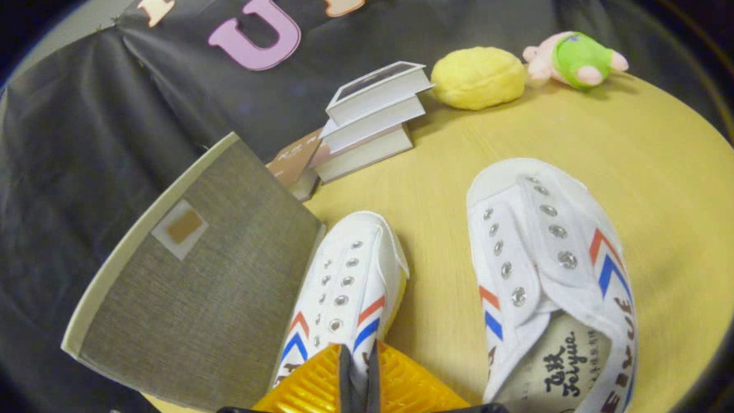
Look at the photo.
- Give an estimate of the distance between the grey woven-fabric storage box at pixel (195, 286) and the yellow round plush at pixel (478, 78). [inches] Roughly is fine.
= 18
- How far is the grey woven-fabric storage box at pixel (195, 286) from me, looking through this camera? [inches] Roughly is fine.
= 7
- How much distance separates the camera from the yellow round plush at pixel (478, 78)? [inches] Roughly is fine.
= 14
- What depth would a depth sensor at the camera report for pixel (364, 92)? [inches] Roughly is fine.
= 15
